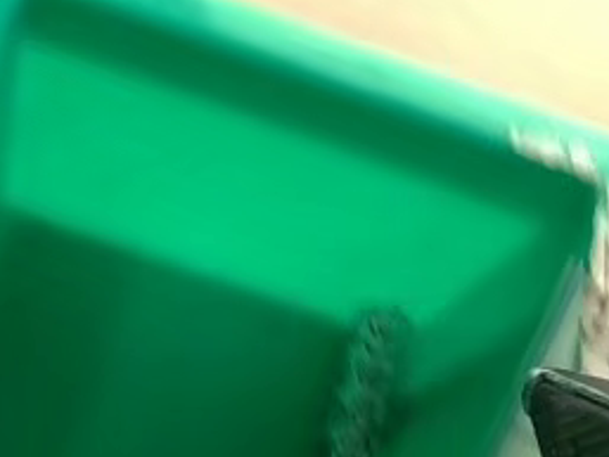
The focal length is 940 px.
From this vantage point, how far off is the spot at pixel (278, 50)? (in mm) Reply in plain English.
In camera coordinates, the spot at pixel (278, 50) has a depth of 156 mm.
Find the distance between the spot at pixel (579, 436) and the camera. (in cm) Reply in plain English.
The distance from the camera to the spot at pixel (579, 436) is 9.6 cm.
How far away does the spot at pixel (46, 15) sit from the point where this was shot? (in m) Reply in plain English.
The spot at pixel (46, 15) is at a depth of 0.155 m.
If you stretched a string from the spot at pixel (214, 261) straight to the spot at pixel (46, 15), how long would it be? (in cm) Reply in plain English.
The straight-line distance between the spot at pixel (214, 261) and the spot at pixel (46, 15) is 7.3 cm.
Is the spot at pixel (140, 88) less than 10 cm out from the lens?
No
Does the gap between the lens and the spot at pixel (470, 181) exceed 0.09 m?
Yes
